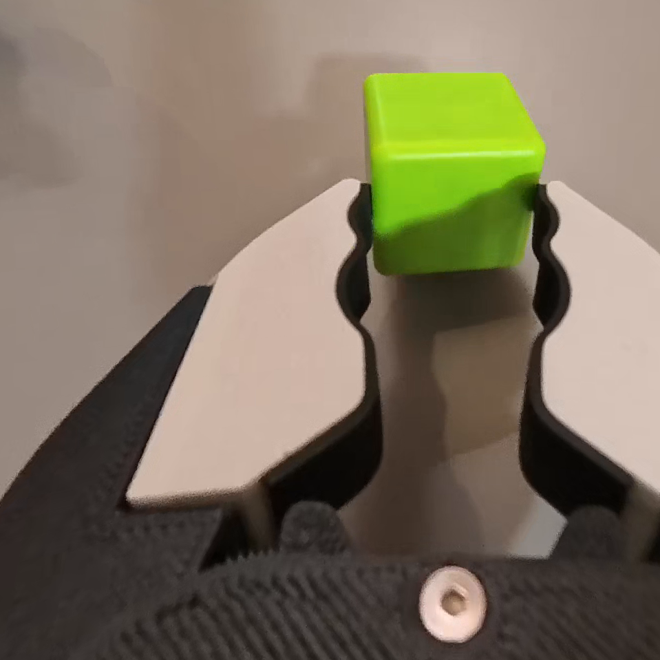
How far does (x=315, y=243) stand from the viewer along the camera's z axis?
0.107 metres

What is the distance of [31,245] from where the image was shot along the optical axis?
230 mm

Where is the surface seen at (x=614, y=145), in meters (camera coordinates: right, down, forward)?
(0.101, -0.065, 0.172)

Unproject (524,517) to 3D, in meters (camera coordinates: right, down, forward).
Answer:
(0.053, 0.049, 0.152)

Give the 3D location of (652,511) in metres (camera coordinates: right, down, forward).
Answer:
(0.037, 0.021, 0.062)

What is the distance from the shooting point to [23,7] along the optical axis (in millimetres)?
281

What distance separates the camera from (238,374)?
0.086m

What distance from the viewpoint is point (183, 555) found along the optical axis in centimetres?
6.8

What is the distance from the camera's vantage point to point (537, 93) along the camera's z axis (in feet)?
0.612

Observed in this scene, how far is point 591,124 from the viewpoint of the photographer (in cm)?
17.7

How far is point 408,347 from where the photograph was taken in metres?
0.175

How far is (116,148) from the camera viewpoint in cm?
23.5
